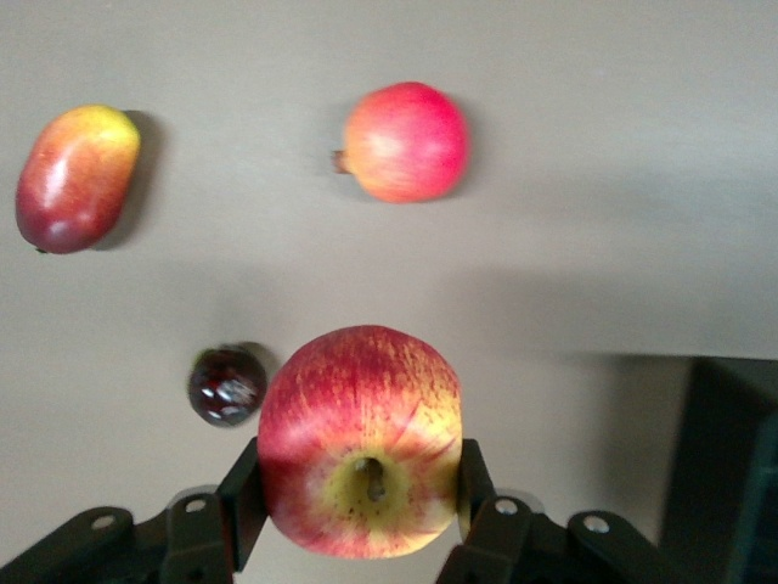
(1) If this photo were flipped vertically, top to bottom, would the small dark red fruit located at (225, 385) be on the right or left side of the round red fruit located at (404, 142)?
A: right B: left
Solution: B
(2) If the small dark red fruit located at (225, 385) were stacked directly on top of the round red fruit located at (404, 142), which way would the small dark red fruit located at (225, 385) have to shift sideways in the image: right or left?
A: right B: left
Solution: A
